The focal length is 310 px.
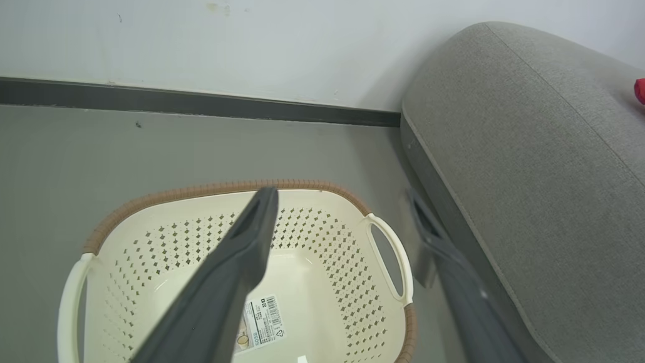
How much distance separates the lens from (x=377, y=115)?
72.1cm

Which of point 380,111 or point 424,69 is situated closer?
point 424,69

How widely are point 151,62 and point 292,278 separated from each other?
0.40 m

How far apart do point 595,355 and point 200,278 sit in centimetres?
49.2

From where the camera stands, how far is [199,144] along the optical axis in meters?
0.54

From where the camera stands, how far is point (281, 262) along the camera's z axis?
456 millimetres

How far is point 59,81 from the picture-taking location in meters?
0.47

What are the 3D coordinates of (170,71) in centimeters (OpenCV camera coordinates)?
(-24.8, -18.0, 51.0)

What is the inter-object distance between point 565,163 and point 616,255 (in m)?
0.12

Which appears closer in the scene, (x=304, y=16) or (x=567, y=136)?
(x=567, y=136)

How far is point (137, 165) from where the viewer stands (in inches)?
18.89

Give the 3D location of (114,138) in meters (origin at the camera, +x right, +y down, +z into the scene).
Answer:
(-0.332, -0.069, 0.495)

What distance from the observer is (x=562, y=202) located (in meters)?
0.36

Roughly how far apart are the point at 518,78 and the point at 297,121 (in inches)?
16.34

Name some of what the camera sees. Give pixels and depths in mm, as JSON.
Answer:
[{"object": "pale wall", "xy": [247, 10], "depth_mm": 463}, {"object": "dark baseboard", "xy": [152, 99], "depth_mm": 533}]

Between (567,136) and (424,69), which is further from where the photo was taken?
(424,69)

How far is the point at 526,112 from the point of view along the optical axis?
0.41 m

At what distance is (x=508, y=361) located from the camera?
0.204 feet
